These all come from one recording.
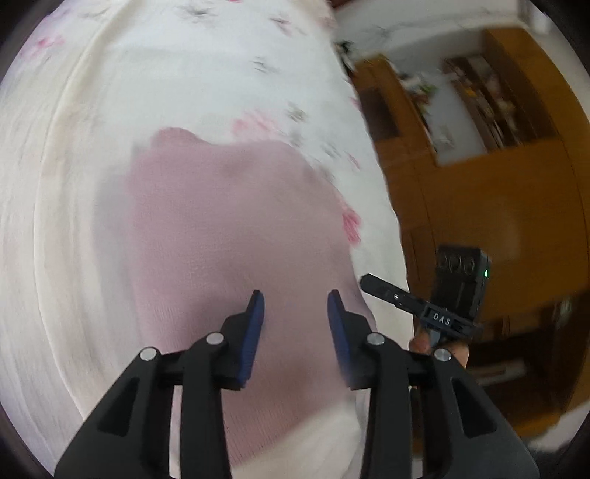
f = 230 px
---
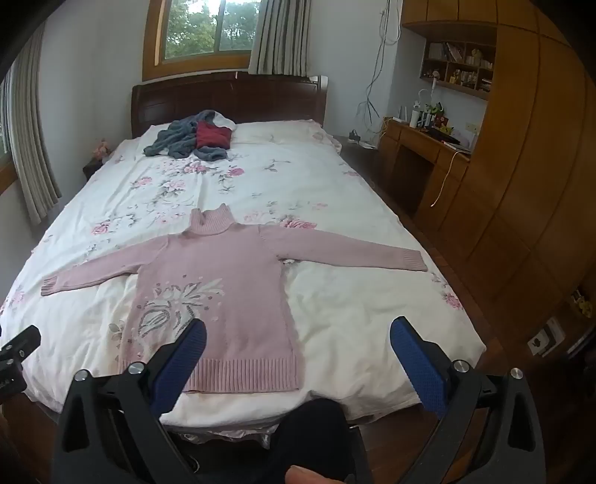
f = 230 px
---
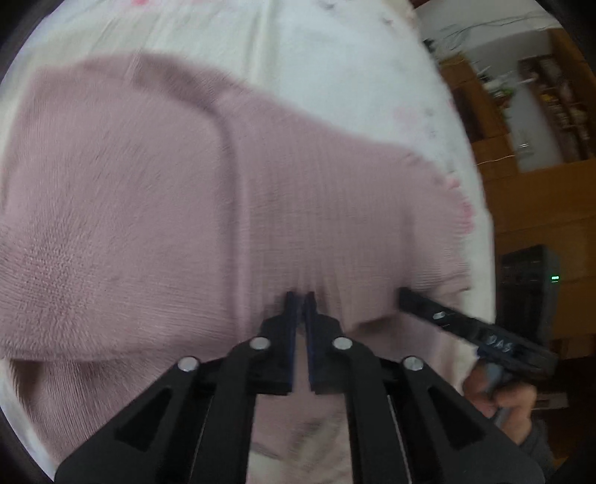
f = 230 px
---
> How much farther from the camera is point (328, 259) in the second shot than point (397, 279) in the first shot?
16.0 cm
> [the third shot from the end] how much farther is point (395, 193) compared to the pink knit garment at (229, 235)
132.8 cm
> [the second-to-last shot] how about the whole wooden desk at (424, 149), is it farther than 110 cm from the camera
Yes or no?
yes
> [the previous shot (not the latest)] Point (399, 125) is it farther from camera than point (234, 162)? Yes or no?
yes
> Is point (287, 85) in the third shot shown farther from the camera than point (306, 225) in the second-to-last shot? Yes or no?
no
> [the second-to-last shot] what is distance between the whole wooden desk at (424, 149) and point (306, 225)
159.1 cm
